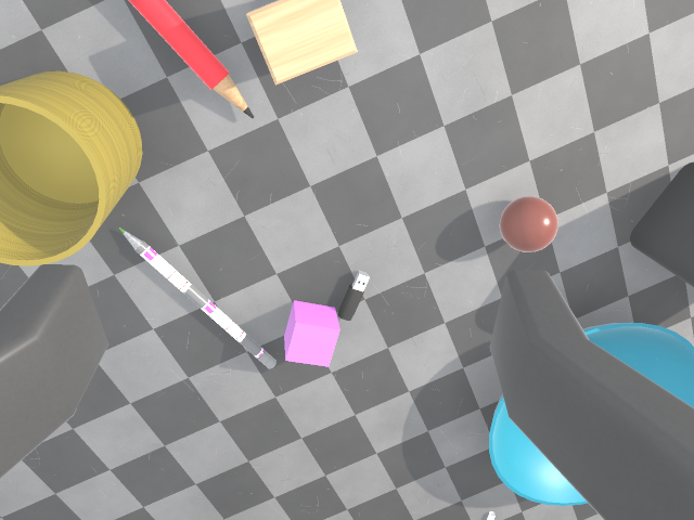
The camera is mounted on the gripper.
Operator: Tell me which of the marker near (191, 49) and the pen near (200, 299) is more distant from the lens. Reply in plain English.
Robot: The pen is further away.
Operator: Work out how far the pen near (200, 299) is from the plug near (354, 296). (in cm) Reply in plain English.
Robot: Somewhere around 10.3 centimeters.
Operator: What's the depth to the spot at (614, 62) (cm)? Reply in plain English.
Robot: Roughly 34.7 centimeters.
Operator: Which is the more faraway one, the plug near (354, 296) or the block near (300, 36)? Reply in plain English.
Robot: The plug is further away.
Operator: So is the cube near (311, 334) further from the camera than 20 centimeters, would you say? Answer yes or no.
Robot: Yes
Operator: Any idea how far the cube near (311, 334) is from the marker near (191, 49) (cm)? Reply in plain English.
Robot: About 18.5 centimeters apart.
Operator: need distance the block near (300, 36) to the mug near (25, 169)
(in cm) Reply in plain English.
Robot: Just about 18.1 centimeters.
